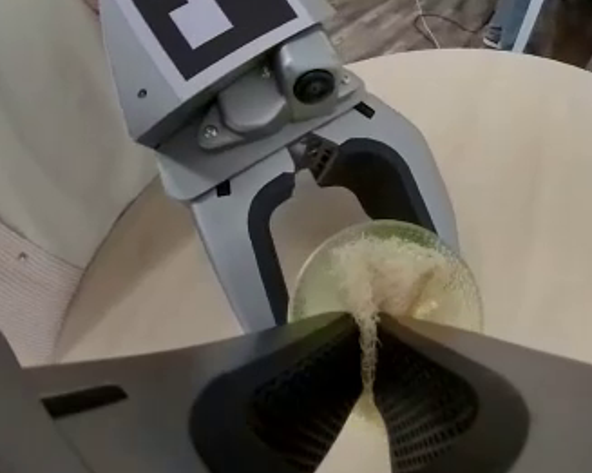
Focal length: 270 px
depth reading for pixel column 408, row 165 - 0.13m
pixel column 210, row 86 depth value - 0.08m
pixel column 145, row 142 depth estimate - 0.09m
